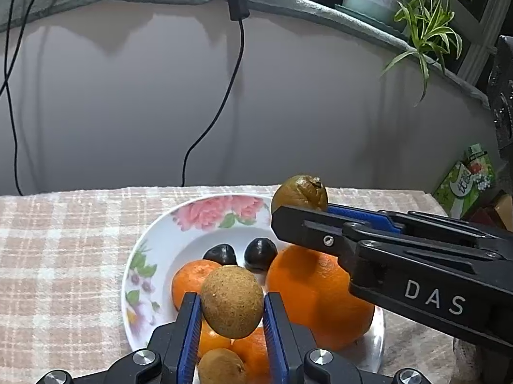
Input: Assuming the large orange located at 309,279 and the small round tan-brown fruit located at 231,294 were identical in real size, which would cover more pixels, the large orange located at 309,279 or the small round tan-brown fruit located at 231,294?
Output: the small round tan-brown fruit
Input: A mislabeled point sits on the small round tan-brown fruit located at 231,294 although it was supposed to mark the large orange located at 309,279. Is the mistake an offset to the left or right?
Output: left
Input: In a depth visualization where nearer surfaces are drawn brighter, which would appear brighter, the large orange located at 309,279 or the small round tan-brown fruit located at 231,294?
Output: the small round tan-brown fruit
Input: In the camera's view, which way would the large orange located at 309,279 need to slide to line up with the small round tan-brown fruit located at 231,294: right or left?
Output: left
